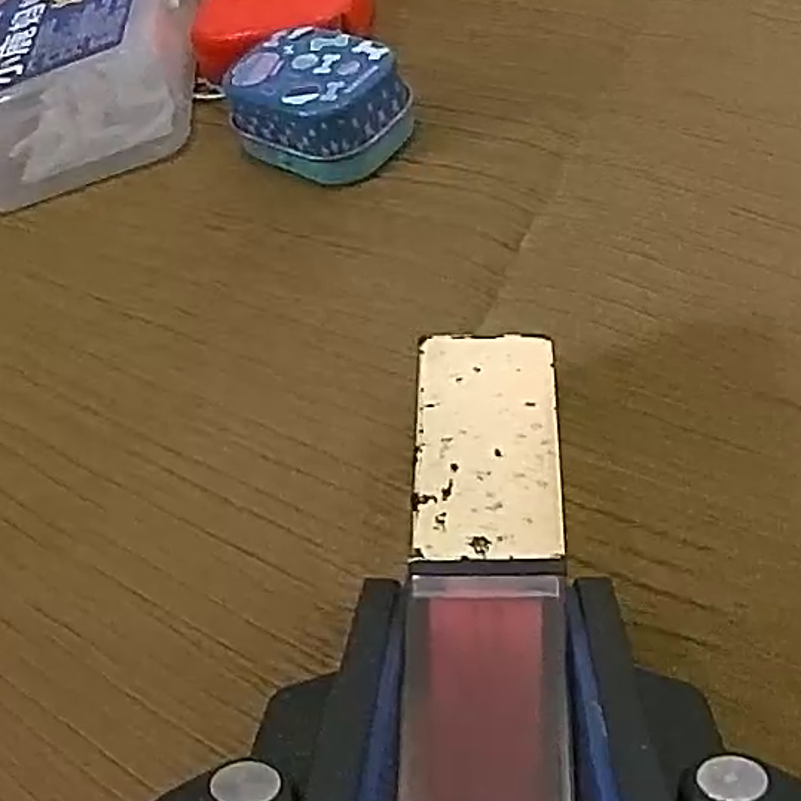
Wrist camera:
**Question:** From this vantage point, how far off is the floss-pick box at pixel (76,66), in cm?
**Answer:** 18.6 centimeters.

**Question:** Where in the image do you see the tin, and how far from the camera (in cm)?
**Answer:** (320,104), 17.4 centimeters

**Question:** To grasp the gold cap at pixel (488,452), what opening width is needed, in cm?
**Answer:** roughly 1.9 centimeters

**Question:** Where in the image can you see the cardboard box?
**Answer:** I can't answer that: there isn't a cardboard box in the photo.

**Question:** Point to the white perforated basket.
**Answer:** I can't spot any white perforated basket.

